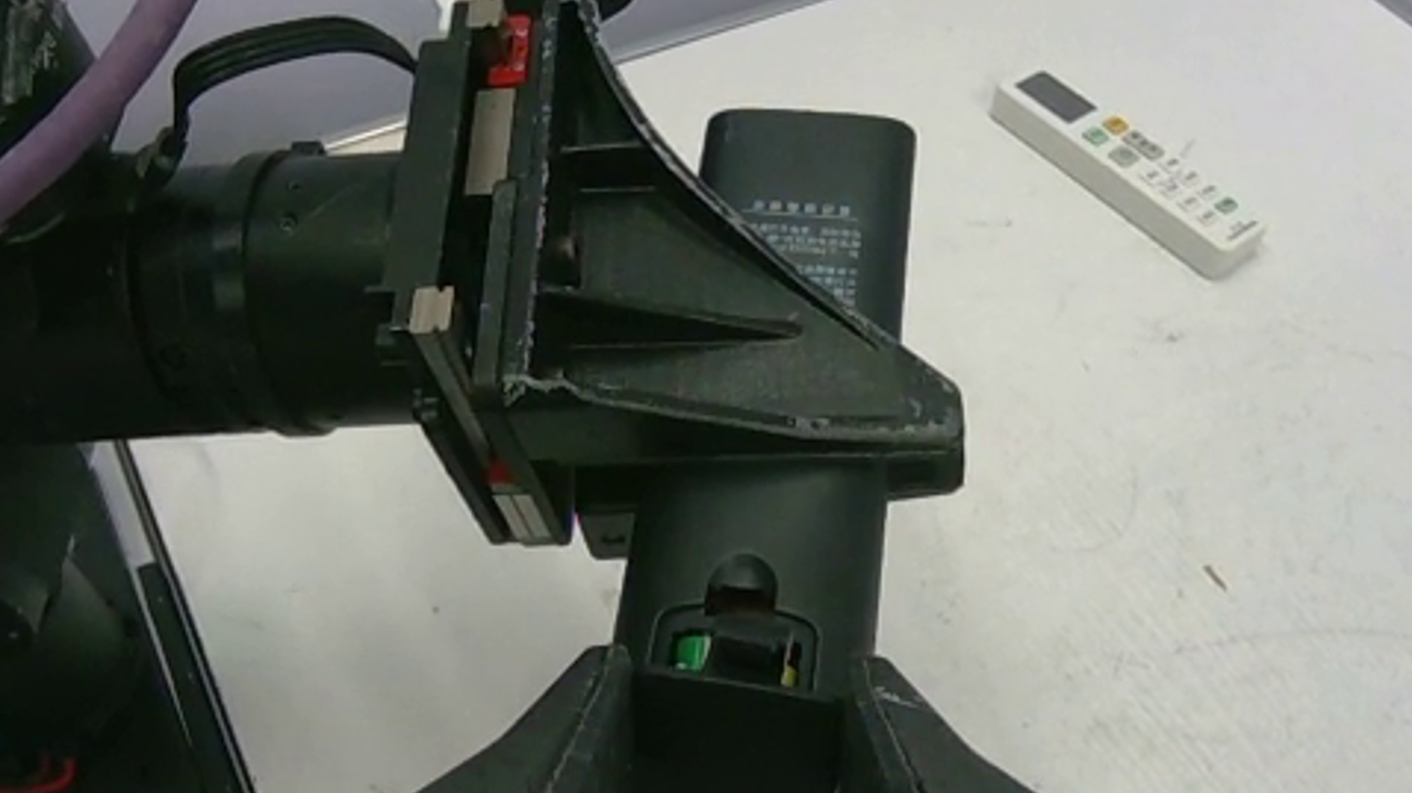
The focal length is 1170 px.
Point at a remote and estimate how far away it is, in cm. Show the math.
Position in the image: (1139, 175)
Opposite edges: (1104, 198), (1148, 139)
Size in the image = sqrt((1148 - 1104)**2 + (198 - 139)**2) = 74 px
True size ~ 3.7 cm
Distance = focal length * true size / size in the image = 1170 * 3.7 / 74 = 58.5 cm
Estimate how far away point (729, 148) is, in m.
0.246
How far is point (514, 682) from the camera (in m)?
0.411
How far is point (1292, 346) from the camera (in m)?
0.513
